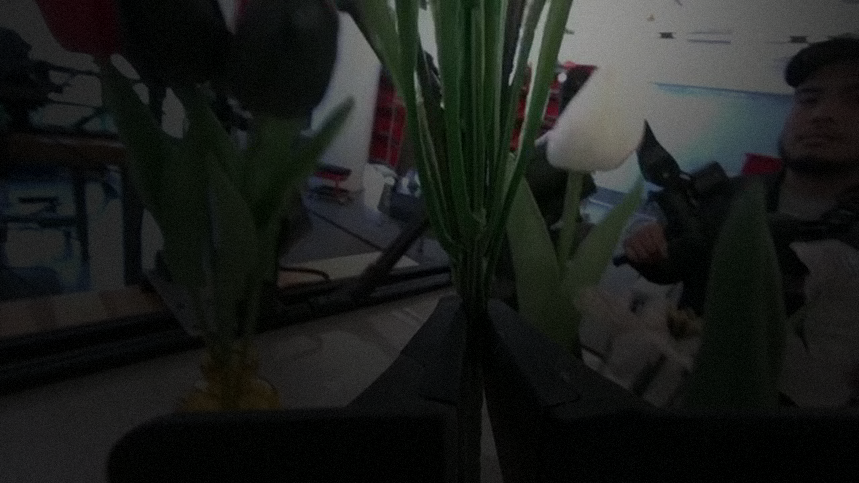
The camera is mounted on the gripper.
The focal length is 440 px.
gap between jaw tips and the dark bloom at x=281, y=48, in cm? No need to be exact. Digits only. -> 12
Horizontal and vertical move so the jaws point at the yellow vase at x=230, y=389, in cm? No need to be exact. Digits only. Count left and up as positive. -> +13, -11
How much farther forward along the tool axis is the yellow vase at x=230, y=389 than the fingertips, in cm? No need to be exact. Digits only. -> 11
